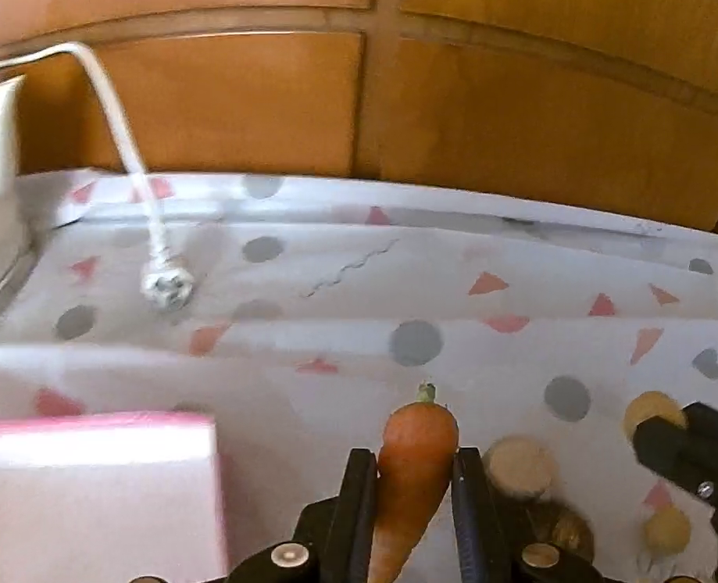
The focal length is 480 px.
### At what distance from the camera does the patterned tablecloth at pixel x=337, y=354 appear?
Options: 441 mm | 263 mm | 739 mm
263 mm

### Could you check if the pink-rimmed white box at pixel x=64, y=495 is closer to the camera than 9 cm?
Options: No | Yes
No

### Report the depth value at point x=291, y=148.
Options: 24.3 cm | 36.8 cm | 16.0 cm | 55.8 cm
36.8 cm

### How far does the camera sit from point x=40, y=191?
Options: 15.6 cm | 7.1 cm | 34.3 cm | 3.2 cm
34.3 cm

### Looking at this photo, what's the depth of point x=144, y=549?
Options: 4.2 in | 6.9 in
6.9 in

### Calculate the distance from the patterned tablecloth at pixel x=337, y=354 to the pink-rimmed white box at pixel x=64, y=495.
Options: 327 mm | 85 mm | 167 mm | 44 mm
167 mm

